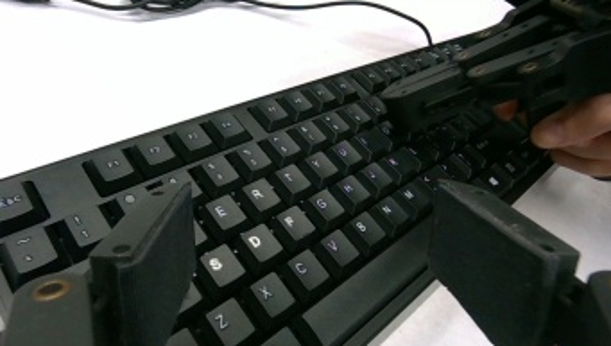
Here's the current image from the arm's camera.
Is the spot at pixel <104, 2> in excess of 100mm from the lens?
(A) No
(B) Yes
(B)
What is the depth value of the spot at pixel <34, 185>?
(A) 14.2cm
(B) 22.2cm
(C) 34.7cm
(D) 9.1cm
(A)
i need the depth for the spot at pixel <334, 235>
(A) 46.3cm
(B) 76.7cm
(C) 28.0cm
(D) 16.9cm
(D)
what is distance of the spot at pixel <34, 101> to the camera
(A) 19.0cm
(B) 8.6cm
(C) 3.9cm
(A)
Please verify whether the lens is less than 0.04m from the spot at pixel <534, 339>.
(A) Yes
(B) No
(B)
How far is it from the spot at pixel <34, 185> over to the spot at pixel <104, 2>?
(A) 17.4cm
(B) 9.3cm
(A)
